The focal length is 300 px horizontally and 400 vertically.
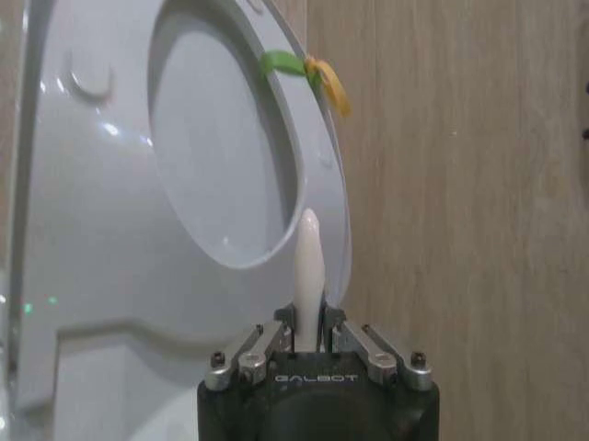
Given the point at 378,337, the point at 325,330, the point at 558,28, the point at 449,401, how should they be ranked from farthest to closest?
the point at 449,401 > the point at 558,28 > the point at 325,330 > the point at 378,337

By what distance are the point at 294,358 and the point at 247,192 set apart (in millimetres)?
325

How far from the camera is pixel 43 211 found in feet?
0.82

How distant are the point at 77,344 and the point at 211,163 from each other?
0.22m

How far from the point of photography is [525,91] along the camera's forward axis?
0.58m

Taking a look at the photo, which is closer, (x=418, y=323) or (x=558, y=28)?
(x=558, y=28)

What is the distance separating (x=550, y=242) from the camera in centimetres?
54.2

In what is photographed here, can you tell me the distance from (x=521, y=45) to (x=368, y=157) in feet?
1.21

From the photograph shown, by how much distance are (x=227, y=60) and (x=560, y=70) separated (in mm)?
594

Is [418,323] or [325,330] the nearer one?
[325,330]

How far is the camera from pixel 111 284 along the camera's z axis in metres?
0.27

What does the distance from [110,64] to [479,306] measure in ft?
2.28

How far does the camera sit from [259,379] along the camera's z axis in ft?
0.41

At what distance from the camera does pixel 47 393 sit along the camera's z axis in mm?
254

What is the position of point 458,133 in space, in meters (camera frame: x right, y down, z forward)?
(0.358, -0.154, 0.661)

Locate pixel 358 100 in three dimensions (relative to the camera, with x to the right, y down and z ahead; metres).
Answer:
(0.175, -0.270, 0.860)

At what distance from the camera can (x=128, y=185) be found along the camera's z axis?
0.28 metres

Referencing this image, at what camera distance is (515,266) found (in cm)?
57.9

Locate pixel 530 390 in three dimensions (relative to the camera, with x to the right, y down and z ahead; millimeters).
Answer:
(436, 232, 555)

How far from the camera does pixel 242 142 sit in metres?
0.46

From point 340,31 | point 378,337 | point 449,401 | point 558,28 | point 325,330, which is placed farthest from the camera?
point 340,31

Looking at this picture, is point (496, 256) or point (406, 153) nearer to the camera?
point (496, 256)

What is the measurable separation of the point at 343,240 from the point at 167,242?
27.0 centimetres
